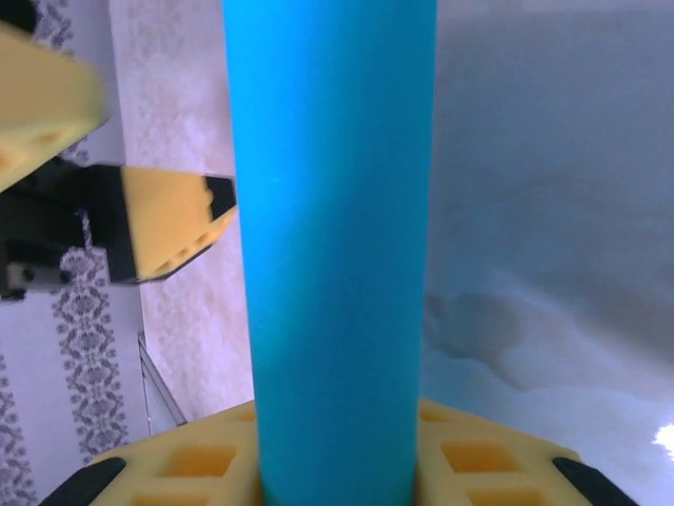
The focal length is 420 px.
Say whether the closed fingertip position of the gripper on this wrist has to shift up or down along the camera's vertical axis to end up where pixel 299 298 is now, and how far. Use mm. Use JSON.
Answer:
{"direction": "up", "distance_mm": 30}

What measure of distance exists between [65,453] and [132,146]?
0.494m

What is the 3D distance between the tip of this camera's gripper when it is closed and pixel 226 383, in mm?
278

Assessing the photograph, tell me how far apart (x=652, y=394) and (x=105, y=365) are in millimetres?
698

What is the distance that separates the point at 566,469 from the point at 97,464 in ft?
0.233

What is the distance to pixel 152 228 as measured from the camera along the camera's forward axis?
201 mm

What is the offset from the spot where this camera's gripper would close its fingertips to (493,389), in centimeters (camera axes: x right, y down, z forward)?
(5.1, 0.8, 4.3)

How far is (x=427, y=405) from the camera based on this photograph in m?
0.083

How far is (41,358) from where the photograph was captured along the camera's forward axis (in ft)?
1.887

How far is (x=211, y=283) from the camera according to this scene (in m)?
0.338

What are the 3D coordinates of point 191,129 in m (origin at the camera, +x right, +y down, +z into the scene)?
(-0.114, -0.100, 0.321)

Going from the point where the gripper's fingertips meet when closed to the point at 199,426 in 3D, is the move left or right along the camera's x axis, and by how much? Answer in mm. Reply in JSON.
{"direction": "left", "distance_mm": 26}

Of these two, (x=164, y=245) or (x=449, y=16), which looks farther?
(x=164, y=245)

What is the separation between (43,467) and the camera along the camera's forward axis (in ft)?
2.035

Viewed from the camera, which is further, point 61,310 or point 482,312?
point 61,310

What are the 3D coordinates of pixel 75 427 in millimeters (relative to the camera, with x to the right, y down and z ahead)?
(-404, 262, 632)

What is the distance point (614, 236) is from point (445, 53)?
0.074 meters

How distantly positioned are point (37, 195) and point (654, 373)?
0.227 m

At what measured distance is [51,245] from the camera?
182 millimetres

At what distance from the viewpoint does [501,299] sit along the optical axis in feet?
0.423

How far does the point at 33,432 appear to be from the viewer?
0.596 meters

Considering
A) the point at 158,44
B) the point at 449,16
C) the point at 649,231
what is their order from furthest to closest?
the point at 158,44
the point at 449,16
the point at 649,231

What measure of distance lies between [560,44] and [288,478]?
4.55 inches

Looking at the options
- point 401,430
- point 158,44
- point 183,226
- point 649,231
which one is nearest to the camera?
point 401,430

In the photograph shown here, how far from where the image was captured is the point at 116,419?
0.668 m

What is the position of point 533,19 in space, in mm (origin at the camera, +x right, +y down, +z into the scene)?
(52, -63, 108)

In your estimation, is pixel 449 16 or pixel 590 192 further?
pixel 449 16
